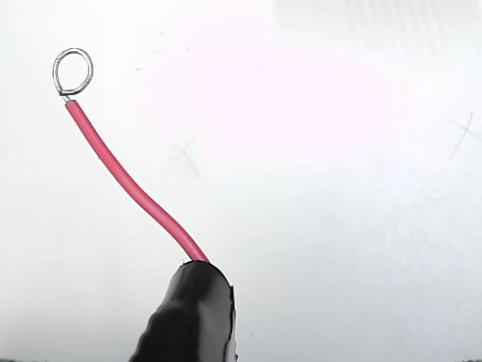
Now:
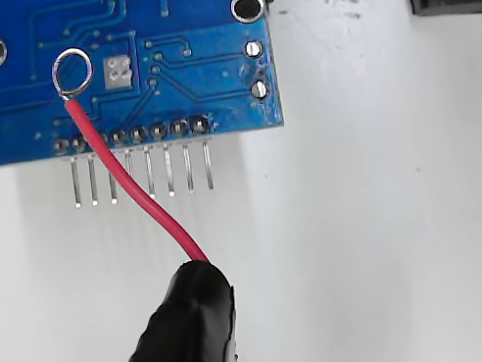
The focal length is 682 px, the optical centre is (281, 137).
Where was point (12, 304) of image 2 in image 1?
[247, 57]
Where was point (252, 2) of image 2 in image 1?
out of view
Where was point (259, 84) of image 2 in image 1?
out of view
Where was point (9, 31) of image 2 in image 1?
out of view
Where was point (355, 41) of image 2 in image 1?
out of view
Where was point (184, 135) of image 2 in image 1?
out of view
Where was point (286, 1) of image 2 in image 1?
out of view
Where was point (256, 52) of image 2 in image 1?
out of view
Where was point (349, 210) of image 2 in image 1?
out of view
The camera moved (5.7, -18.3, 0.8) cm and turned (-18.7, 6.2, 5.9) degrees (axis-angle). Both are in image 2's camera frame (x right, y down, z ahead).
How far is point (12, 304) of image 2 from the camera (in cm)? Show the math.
Match in image 1: (247, 57)
Lens distortion: too large to triangulate
Depth ≈ 24.1 cm
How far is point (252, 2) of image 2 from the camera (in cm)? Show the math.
Match in image 1: out of view, so can't triangulate
Depth ≈ 17.4 cm
